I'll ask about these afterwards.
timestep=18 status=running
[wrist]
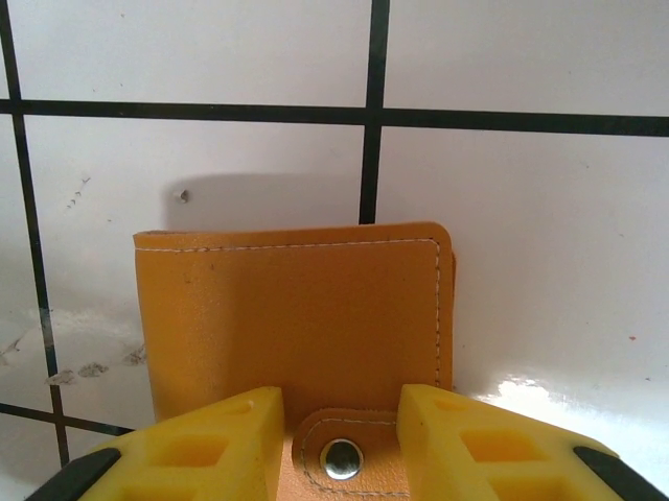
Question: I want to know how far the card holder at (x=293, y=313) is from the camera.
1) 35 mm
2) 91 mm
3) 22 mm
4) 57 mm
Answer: 2

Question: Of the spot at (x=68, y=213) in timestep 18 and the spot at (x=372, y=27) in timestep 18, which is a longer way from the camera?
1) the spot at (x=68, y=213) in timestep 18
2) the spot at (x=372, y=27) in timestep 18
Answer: 1

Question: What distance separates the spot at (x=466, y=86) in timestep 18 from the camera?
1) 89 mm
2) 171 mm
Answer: 1

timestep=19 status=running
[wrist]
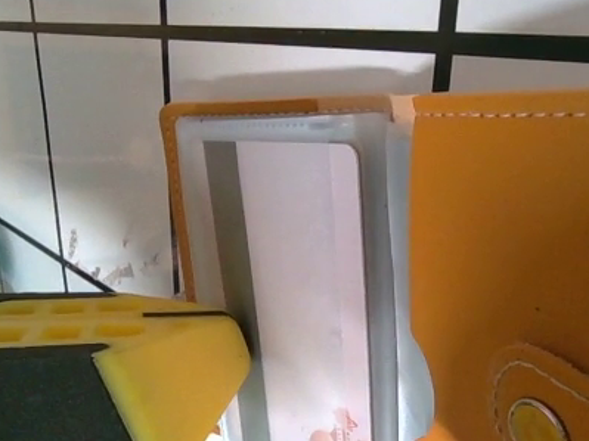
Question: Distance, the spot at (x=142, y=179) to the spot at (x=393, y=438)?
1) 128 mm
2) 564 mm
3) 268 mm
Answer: 1

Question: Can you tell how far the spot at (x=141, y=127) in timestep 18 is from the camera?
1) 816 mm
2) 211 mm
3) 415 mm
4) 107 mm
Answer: 4

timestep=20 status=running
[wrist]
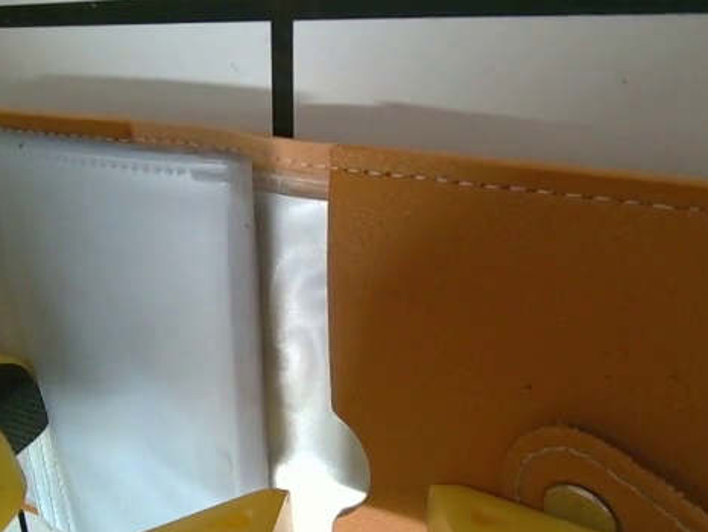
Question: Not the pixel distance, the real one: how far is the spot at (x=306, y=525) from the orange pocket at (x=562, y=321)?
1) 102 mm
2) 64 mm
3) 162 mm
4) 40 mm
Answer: 2

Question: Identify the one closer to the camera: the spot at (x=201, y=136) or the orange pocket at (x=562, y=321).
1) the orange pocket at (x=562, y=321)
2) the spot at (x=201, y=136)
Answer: 1

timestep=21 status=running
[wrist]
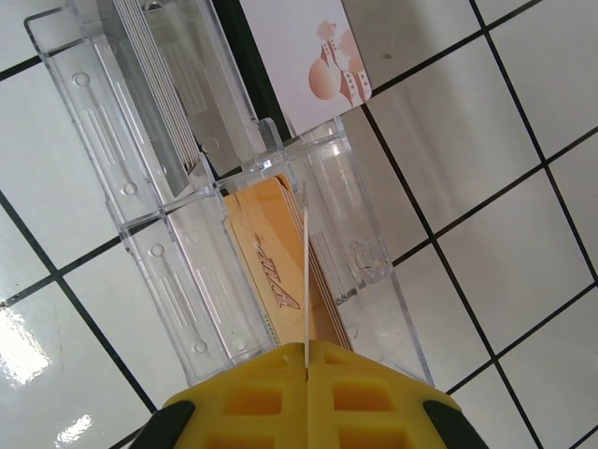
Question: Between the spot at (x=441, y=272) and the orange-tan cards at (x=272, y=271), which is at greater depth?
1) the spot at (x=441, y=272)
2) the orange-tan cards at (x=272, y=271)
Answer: 1

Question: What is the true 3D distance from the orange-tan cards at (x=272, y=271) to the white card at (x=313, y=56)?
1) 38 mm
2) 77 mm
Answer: 2

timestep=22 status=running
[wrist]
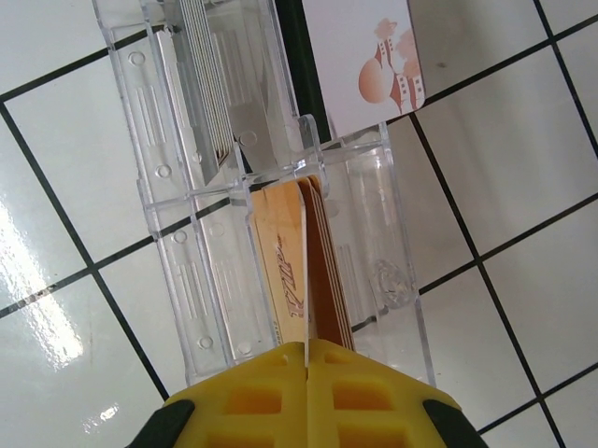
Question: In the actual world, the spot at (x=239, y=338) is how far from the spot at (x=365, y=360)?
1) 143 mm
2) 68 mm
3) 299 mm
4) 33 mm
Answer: 1

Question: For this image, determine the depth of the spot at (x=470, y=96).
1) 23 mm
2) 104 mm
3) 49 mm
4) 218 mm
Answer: 4

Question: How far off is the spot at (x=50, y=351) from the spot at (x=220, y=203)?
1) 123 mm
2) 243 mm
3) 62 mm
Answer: 1

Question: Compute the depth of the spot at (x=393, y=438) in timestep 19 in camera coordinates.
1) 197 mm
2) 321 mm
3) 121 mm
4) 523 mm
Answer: 3

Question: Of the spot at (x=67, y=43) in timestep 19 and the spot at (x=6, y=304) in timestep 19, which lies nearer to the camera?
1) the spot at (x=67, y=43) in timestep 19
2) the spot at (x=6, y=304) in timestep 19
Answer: 2

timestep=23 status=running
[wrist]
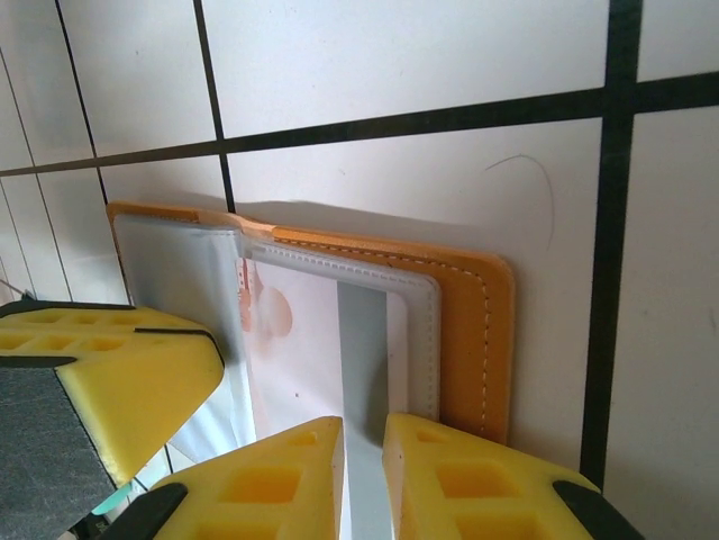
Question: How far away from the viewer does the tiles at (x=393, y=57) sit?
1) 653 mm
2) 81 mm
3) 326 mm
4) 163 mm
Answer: 2

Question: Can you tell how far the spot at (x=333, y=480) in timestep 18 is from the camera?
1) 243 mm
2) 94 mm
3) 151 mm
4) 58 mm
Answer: 2

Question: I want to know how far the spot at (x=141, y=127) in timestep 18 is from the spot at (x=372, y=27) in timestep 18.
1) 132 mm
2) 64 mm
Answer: 2

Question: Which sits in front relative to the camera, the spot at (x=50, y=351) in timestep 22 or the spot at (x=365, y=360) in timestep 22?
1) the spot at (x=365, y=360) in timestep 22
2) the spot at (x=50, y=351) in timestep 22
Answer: 1

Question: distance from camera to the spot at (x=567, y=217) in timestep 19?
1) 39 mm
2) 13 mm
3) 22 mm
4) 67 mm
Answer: 4

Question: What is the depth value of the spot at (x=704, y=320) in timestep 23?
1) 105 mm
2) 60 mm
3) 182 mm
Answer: 2

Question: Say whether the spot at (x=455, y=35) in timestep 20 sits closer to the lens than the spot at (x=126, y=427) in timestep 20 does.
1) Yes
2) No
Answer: 1

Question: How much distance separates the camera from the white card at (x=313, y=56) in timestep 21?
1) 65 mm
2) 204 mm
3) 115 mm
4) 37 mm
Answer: 3

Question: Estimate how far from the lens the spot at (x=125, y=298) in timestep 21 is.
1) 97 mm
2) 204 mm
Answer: 2

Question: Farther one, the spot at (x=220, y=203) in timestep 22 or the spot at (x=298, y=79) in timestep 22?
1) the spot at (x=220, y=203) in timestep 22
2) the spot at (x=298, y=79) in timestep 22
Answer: 1

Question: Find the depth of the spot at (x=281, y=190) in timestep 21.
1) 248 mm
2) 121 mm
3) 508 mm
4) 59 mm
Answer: 2

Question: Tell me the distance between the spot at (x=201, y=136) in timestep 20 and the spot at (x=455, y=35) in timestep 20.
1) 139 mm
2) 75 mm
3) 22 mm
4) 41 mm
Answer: 4

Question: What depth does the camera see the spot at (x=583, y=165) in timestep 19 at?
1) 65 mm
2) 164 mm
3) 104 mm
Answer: 1

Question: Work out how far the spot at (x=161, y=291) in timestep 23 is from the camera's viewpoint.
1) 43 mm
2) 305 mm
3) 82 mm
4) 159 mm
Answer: 4

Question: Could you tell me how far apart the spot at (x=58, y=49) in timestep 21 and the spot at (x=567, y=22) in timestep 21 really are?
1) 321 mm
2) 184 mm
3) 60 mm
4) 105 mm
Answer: 1

